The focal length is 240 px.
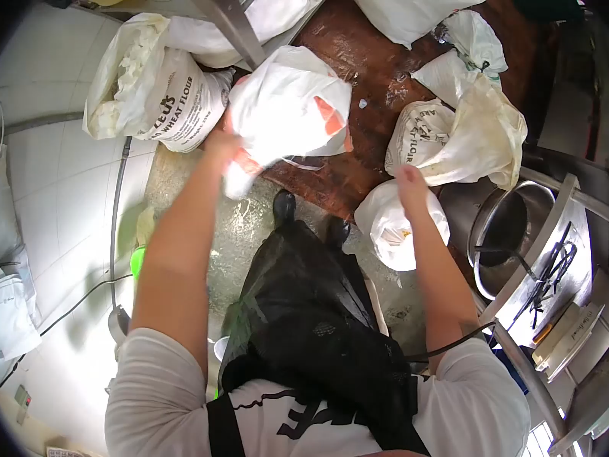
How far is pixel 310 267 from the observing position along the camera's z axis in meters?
0.606

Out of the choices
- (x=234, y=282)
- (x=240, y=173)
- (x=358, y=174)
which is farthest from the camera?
(x=234, y=282)

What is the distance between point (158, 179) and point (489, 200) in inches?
60.26

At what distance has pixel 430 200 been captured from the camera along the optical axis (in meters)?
0.689

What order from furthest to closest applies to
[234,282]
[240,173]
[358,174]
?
[234,282] → [358,174] → [240,173]

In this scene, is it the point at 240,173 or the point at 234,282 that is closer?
the point at 240,173

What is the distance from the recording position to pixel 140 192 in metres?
1.030

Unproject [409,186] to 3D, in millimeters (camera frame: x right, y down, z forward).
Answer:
(237, -96, 489)

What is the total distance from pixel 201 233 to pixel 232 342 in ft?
0.933

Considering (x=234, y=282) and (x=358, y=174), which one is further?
(x=234, y=282)

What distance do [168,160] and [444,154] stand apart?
120.7 cm

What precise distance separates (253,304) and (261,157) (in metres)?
0.367

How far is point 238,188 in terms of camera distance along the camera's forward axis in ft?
1.716

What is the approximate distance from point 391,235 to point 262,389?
61.0 cm

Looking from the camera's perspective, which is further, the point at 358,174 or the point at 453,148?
the point at 358,174

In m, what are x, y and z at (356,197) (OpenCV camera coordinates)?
(0.225, -0.133, 0.991)

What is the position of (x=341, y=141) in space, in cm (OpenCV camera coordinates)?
(13.9, -32.8, 83.4)

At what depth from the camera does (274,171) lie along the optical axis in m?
0.961

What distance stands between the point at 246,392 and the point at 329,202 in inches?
33.19

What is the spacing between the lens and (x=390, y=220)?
2.211ft

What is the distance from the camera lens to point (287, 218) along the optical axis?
42.64 inches

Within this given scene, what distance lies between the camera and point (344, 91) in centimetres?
55.3

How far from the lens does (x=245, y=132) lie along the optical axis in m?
0.529
